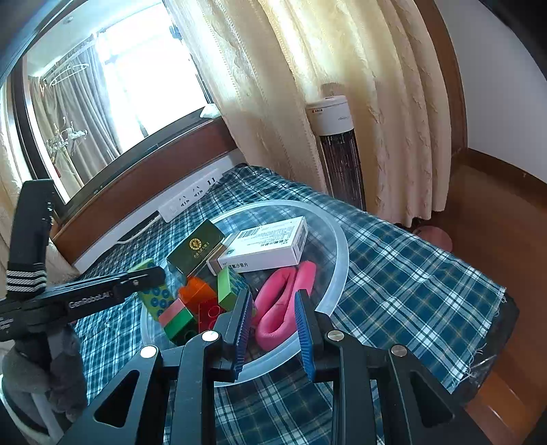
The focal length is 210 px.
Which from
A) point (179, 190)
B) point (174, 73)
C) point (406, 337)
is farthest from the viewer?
point (174, 73)

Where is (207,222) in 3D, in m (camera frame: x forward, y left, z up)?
(0.224, 0.074, 0.020)

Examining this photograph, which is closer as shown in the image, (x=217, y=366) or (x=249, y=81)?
(x=217, y=366)

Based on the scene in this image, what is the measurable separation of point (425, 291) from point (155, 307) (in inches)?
9.40

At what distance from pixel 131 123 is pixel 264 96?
1858mm

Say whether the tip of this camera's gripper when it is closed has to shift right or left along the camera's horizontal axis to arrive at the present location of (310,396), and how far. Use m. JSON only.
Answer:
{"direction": "right", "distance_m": 0.022}

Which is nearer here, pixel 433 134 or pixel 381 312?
pixel 381 312

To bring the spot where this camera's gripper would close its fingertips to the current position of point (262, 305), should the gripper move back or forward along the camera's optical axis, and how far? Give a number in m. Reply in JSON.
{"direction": "forward", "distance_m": 0.037}

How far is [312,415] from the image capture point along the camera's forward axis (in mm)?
99

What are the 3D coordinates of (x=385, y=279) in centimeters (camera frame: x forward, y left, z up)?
(15.8, -9.3, -3.2)

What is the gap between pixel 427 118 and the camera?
0.68 metres

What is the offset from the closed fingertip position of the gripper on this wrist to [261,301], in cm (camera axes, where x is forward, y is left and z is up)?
(4.1, 1.2, -1.4)

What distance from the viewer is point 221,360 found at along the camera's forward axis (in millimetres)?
68

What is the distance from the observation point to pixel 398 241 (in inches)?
7.08

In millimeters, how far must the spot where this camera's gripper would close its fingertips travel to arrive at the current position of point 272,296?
46

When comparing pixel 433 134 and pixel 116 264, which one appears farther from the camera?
pixel 433 134

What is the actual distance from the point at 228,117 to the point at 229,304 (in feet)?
1.65

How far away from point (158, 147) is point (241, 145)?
253 mm

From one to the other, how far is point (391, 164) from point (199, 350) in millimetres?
974

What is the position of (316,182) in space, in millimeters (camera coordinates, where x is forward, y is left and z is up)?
(552, -114, 160)

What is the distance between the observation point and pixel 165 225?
453 millimetres

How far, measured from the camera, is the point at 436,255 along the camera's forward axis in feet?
0.49

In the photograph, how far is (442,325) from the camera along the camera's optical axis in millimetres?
105

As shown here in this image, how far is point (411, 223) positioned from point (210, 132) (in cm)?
116.8

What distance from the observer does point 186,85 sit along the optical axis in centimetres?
152.3

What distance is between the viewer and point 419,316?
11.9 cm

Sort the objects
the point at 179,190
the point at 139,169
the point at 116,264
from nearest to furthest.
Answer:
1. the point at 116,264
2. the point at 139,169
3. the point at 179,190
